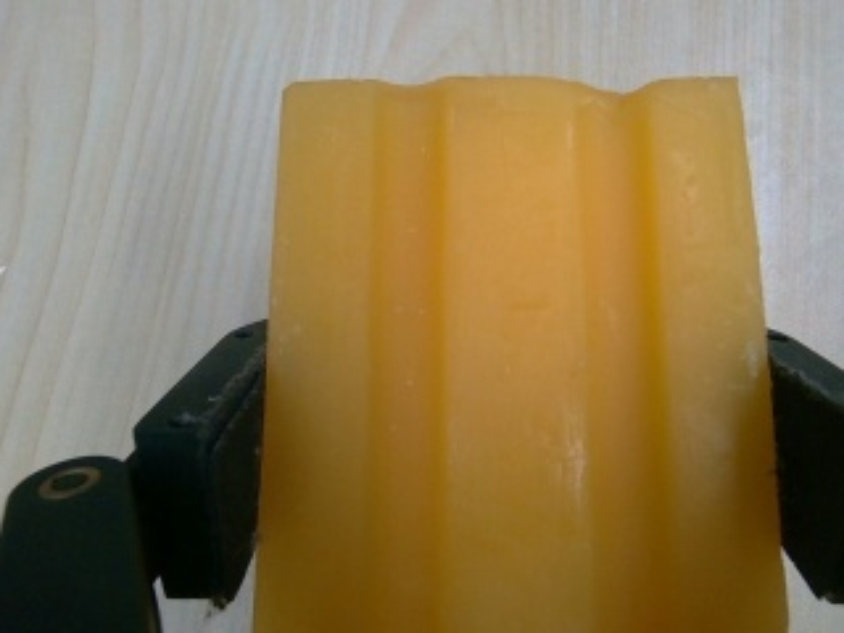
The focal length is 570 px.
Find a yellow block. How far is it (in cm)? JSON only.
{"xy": [512, 370], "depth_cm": 7.3}
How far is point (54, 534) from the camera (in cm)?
5.6
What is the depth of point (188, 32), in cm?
18.6
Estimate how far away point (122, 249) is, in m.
0.174
